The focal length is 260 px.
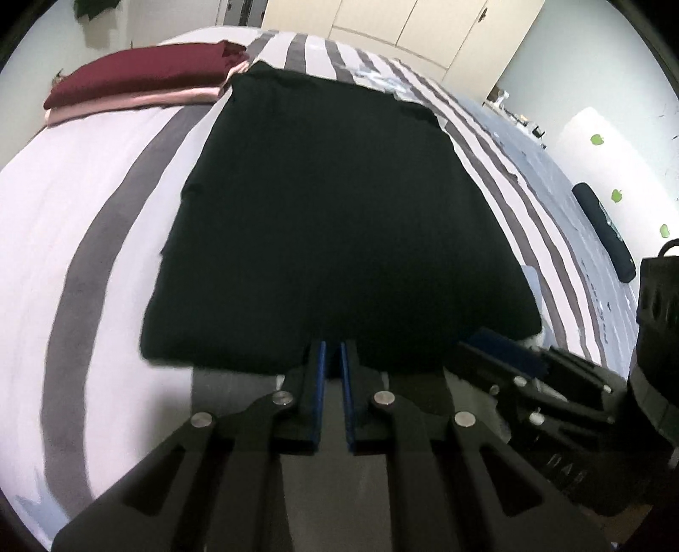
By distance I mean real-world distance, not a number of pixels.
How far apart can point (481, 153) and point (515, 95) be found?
1780 millimetres

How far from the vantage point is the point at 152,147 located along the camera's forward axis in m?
0.194

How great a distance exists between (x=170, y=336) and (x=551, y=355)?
25.9cm

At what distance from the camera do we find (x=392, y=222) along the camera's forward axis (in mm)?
195

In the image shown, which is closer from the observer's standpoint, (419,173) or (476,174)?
(419,173)

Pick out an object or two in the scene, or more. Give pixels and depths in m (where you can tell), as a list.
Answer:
- folded maroon garment (140, 72)
- folded pink garment (127, 104)
- wardrobe doors (399, 24)
- black garment (335, 221): 0.182 m
- bed (85, 178)

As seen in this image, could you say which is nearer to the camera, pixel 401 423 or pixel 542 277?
pixel 401 423

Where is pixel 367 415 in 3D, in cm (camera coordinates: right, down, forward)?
(1.0, 4.2, 7.3)

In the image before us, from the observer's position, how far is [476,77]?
45.71 inches

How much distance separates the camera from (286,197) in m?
0.183

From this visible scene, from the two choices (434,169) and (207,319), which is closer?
(207,319)

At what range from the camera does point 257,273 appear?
0.153 meters

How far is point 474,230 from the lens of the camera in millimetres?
225

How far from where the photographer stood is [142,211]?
6.24 inches

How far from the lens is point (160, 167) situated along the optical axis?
0.602ft

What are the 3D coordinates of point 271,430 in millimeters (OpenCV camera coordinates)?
(-17, 42, 62)

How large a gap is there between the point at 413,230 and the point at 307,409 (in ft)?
0.530

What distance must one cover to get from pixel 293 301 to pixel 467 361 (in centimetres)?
11.7
